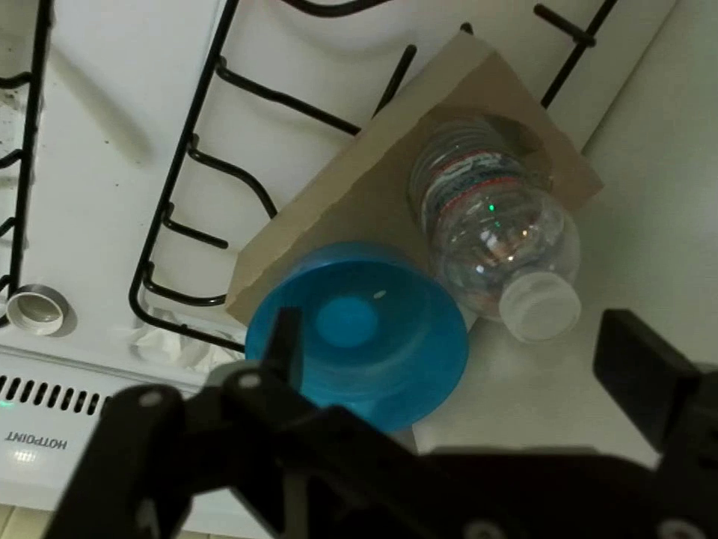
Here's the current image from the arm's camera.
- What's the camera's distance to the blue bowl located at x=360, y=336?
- 34.6 cm
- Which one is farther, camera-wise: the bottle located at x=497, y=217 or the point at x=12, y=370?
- The point at x=12, y=370
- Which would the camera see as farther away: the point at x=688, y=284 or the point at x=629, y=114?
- The point at x=629, y=114
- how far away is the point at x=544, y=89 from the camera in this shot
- 40.5 cm
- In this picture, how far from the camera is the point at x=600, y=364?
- 16.0 cm
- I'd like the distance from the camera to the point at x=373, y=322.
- 33.7 cm
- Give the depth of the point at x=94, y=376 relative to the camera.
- 49.2 cm
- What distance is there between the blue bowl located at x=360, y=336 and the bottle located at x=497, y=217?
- 13.4 cm
